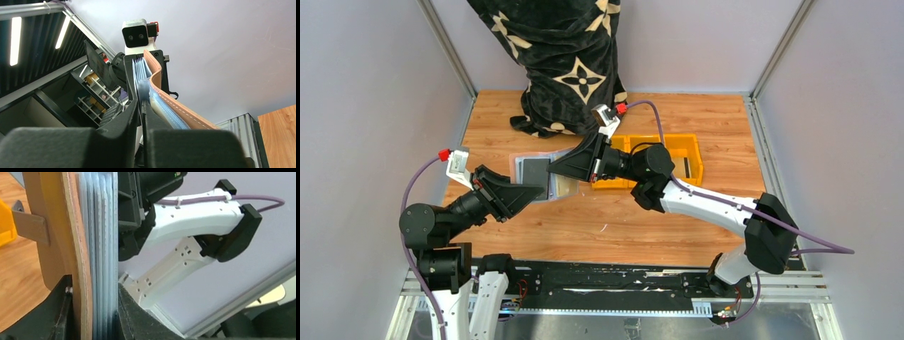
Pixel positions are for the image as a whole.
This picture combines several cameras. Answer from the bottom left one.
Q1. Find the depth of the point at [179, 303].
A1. 38.5 inches.

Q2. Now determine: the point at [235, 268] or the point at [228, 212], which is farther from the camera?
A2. The point at [235, 268].

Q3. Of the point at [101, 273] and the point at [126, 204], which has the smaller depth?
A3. The point at [101, 273].

